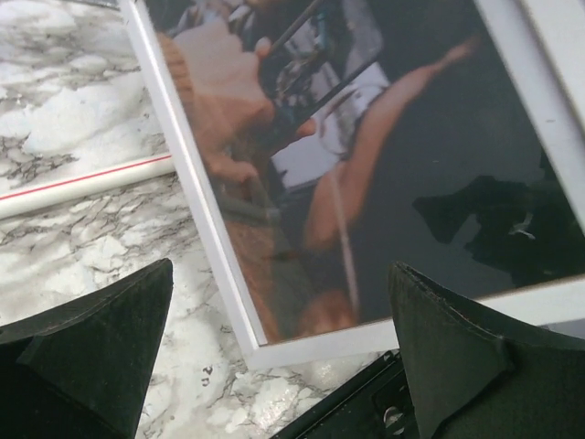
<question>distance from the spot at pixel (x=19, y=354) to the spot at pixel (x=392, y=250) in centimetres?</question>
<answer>22.4 cm</answer>
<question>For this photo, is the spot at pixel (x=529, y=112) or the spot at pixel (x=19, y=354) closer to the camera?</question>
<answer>The spot at pixel (x=19, y=354)</answer>
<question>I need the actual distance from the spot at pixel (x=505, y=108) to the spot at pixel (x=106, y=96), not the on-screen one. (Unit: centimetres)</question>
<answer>45.6 cm</answer>
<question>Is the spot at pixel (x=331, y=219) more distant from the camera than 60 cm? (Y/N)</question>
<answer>N</answer>
